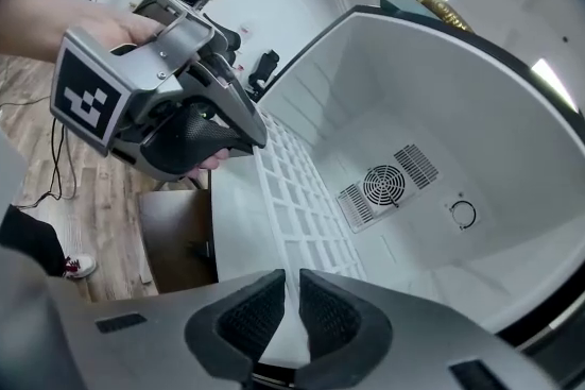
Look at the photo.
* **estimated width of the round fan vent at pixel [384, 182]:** 79 millimeters
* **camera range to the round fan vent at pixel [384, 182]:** 284 millimeters
